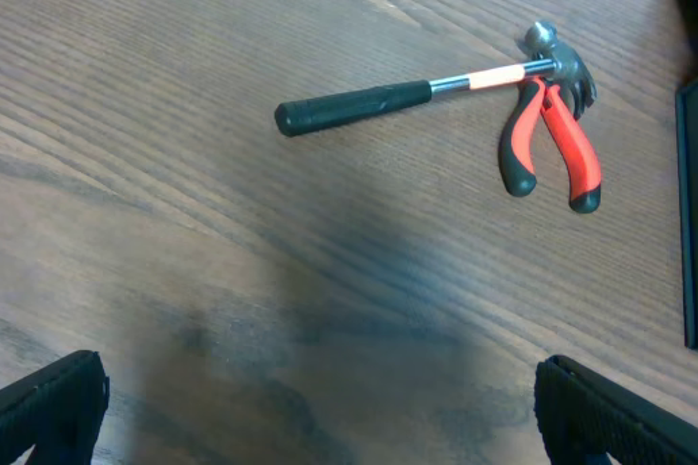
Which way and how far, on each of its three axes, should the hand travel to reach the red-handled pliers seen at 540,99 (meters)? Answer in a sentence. The hand-frame displacement from the fingertips to the red-handled pliers seen at 540,99 is 0.122 m to the right, 0.027 m up and 0.179 m forward.
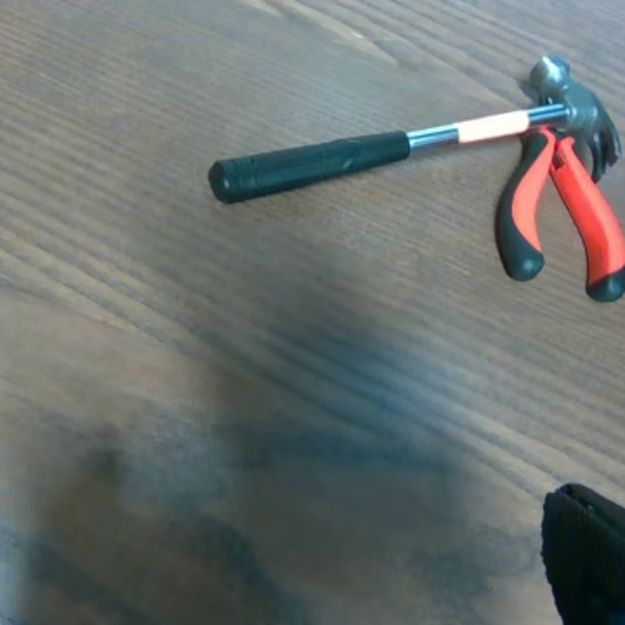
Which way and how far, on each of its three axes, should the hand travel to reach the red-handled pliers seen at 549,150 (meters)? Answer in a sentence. The hand-frame displacement from the fingertips to the red-handled pliers seen at 549,150 is 0.122 m to the right, 0.029 m up and 0.181 m forward.
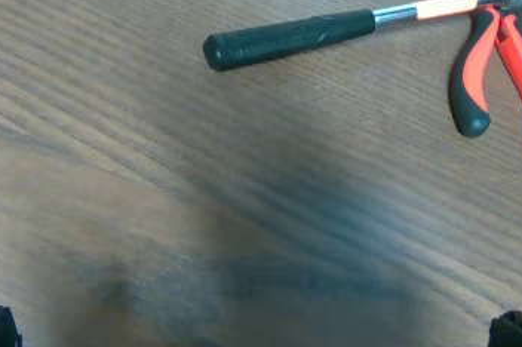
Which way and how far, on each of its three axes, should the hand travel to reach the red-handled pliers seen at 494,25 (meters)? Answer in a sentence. The hand-frame displacement from the fingertips to the red-handled pliers seen at 494,25 is 0.122 m to the right, 0.029 m up and 0.181 m forward.
